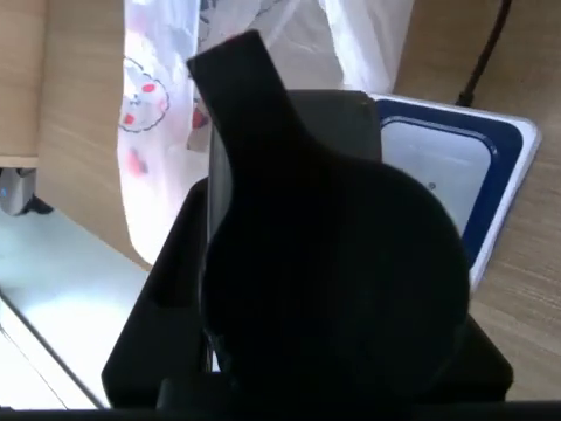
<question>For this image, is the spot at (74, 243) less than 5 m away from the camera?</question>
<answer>yes</answer>
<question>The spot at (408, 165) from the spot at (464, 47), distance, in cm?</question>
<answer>around 10.7 cm</answer>
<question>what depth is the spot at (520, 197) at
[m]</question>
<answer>around 0.256 m</answer>
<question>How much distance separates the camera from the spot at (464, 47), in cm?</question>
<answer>around 27.0 cm</answer>
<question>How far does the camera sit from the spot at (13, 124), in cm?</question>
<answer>around 57.4 cm</answer>
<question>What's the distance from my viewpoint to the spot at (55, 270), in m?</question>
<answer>around 2.056 m</answer>
